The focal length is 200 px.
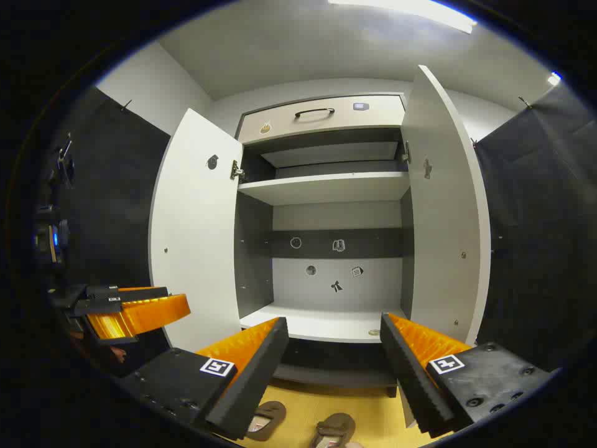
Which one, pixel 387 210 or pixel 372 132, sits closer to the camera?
pixel 372 132

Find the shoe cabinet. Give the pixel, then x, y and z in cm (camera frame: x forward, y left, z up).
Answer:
(329, 323), at (51.3, -8.0, -33.4)

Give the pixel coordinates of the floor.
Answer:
[329,398]

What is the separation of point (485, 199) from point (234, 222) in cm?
57.7

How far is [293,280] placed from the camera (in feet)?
2.44

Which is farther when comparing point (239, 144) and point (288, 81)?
point (288, 81)

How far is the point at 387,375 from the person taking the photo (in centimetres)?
37.0

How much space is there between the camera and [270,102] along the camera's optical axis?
1.64 meters

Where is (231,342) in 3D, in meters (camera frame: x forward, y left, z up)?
(0.102, 0.047, -0.085)

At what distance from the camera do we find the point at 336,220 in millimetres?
731

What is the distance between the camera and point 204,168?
43.6 cm

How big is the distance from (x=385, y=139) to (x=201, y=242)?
1.991 feet

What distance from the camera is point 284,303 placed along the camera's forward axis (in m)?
0.73

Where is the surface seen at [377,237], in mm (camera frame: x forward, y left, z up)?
(667, -281, -54)

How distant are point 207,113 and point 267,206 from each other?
80.26 inches

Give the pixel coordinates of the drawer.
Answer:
(323, 118)

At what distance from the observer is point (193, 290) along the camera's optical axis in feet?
1.26

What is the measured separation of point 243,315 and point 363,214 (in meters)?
0.57

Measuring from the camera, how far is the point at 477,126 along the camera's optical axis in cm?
84.9
